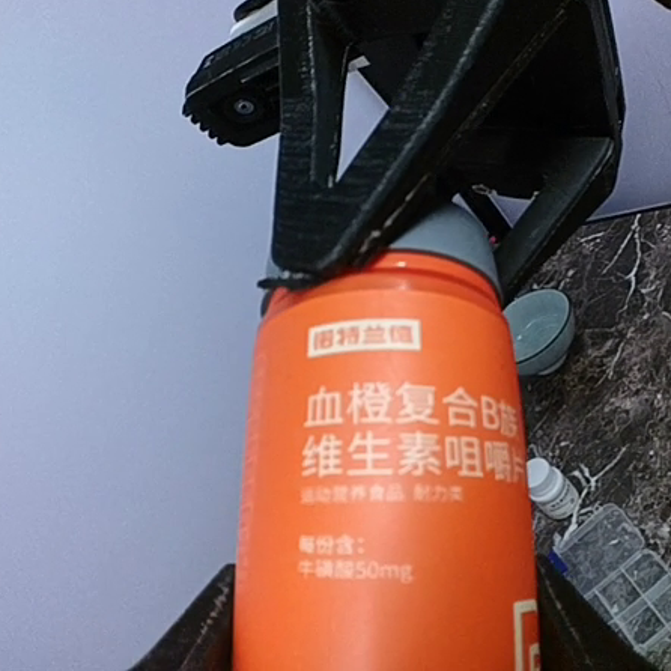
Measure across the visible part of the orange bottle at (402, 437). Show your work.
True span ≈ 4.7 cm
Edge pixels: (248, 437), (524, 437)
Apparent span = 524 - 248 = 276 px
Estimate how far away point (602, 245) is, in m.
0.651
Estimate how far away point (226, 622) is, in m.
0.074
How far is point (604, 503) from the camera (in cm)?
38.8
